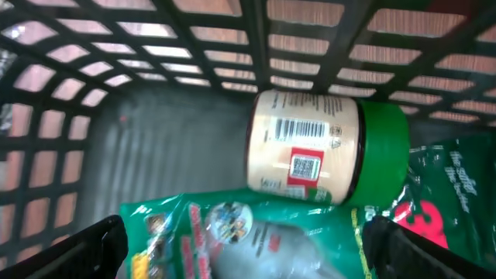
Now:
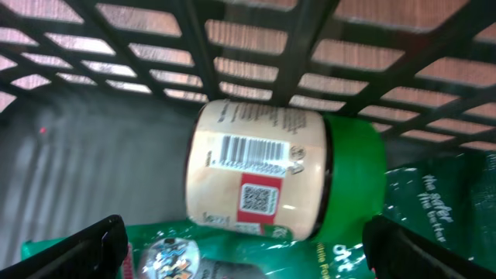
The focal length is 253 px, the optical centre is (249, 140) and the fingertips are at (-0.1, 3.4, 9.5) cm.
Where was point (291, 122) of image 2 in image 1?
[330, 107]
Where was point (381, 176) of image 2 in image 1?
[406, 150]
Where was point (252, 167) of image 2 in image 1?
[299, 142]
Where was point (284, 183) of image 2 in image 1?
[325, 155]
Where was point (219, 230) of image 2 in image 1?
[270, 196]
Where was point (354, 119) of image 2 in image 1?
[384, 104]
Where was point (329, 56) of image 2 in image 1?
[361, 55]
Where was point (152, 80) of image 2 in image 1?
[214, 75]
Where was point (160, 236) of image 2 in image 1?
[221, 201]
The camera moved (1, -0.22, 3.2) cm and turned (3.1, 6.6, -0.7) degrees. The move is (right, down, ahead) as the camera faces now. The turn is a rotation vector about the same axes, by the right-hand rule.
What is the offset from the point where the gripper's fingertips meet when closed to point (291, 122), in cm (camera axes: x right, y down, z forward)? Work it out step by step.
In image 1: (330, 107)
Lens distortion: small
Without the rotation = (330, 107) rotated by (-3.1, -6.6, 0.7) degrees = (299, 122)
Disparity in x = 299 - 291 = 8 px, too small to triangulate
Depth ≈ 11.3 cm
Right of the camera = (x - centre x) * depth / focal length = (291 - 249) * 11.3 / 253 = 1.9 cm
Down from the camera = (y - centre y) * depth / focal length = (122 - 140) * 11.3 / 253 = -0.8 cm
From the fingertips = (right, down, depth) - fingertips = (1.9, -0.8, 11.3) - (-0.1, 3.4, 9.5) = (2.0, -4.2, 1.8) cm
Would the fingertips close on that exact spot? no
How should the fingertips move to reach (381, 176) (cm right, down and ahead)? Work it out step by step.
In image 1: (406, 150)
Lens distortion: small
Without the rotation = (406, 150) rotated by (-3.1, -6.6, 0.7) degrees = (368, 164)
Disparity in x = 368 - 381 = -13 px
Pixels from centre = 368 - 249 = 119 px
Depth = (focal length * move right - pixels from centre * move ahead) / disparity = (253 * 1 - 119 * 3.2) / (-13) = (253 - 380.8) / (-13) = -127.8 / (-13) = 9.8 cm
Right of the camera = (x - centre x) * depth / focal length = (381 - 249) * 9.8 / 253 = 5.1 cm
Down from the camera = (y - centre y) * depth / focal length = (176 - 140) * 9.8 / 253 = 1.4 cm
From the fingertips = (right, down, depth) - fingertips = (5.1, 1.4, 9.8) - (-0.1, 3.4, 9.5) = (5.2, -2.0, 0.3) cm
Would the fingertips close on that exact spot? no
